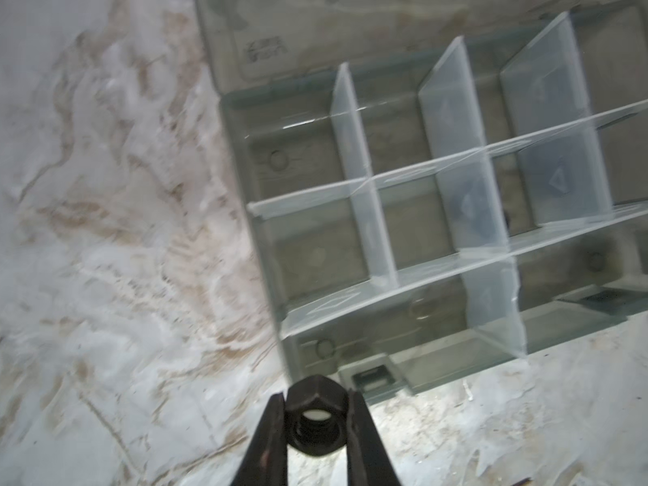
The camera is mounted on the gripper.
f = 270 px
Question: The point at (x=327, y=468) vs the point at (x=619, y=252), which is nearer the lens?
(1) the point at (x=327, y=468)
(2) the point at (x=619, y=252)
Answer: 1

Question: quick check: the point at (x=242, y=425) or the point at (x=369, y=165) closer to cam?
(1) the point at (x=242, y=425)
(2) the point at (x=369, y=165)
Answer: 2

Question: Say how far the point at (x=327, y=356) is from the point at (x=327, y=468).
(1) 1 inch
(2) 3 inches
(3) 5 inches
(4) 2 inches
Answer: 2

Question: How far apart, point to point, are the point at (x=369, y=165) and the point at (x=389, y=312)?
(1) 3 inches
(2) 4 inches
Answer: 2

